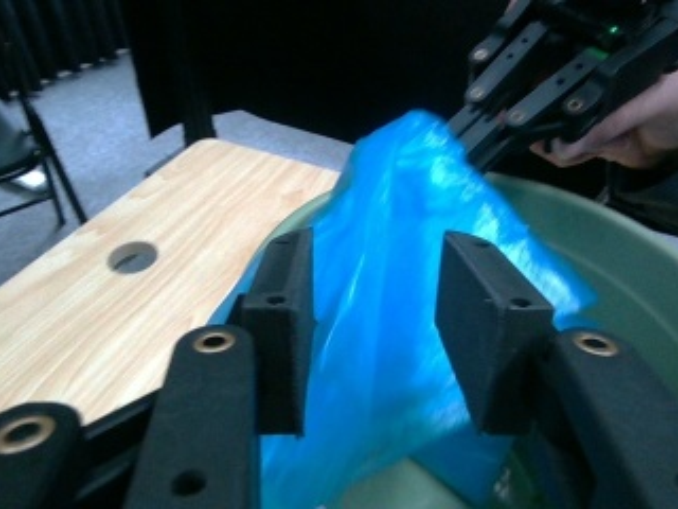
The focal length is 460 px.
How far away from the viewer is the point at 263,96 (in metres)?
1.515

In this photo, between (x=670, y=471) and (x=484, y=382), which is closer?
(x=670, y=471)

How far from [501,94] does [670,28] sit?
6.7 centimetres

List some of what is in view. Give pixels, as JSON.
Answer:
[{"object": "blue film", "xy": [384, 350]}]

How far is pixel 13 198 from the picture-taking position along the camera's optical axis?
4.888ft

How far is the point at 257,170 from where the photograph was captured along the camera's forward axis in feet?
2.008

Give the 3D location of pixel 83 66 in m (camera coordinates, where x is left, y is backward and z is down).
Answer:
(1.278, -2.276, -0.939)

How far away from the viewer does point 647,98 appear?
0.217 m

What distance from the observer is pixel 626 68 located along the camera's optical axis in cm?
18.8

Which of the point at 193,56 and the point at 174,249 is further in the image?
the point at 193,56

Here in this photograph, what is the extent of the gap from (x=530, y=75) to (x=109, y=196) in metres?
1.578

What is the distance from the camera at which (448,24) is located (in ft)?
3.650

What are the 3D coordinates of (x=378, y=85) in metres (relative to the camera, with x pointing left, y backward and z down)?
(-0.110, -1.288, -0.472)

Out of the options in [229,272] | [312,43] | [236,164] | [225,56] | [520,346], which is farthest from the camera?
[225,56]

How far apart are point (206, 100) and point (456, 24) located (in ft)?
2.716

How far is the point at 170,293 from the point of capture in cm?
44.5

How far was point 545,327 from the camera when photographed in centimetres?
7.3
